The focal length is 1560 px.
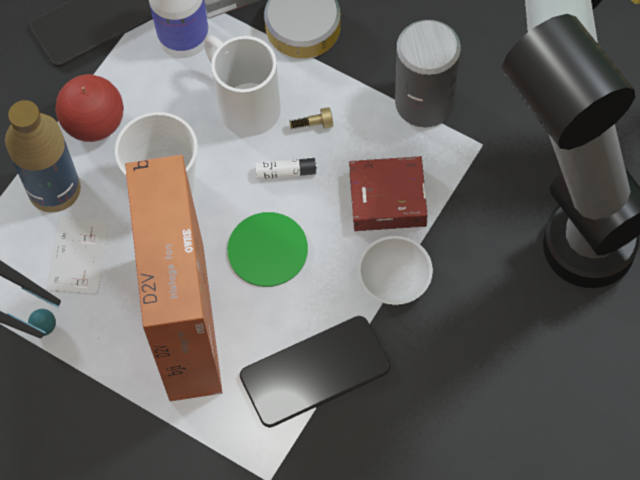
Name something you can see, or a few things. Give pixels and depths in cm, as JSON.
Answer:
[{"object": "can", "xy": [302, 26], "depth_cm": 172.7}, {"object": "bolt", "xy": [314, 120], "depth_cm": 169.8}]

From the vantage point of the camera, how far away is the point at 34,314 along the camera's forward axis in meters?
1.599

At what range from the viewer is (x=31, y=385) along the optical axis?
159.6 cm

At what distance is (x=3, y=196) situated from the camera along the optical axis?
5.537ft

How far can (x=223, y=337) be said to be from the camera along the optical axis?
1.612 meters

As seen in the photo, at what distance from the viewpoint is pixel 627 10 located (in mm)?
1765

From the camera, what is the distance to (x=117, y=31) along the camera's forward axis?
5.781 ft

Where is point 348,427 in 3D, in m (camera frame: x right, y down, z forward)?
(0.029, 0.189, 1.568)

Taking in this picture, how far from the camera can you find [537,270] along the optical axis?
1.634 metres

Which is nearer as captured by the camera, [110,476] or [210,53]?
[110,476]

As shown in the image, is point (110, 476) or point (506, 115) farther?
point (506, 115)

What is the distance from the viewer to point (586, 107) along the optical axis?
1197 millimetres

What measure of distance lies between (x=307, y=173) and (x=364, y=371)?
0.233m

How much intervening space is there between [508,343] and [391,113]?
296 mm

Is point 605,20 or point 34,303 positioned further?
point 605,20

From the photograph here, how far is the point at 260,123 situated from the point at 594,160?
0.461 metres

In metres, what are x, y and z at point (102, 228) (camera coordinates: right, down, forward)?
(-0.233, -0.012, 1.667)

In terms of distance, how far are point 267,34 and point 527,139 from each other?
31.4 centimetres
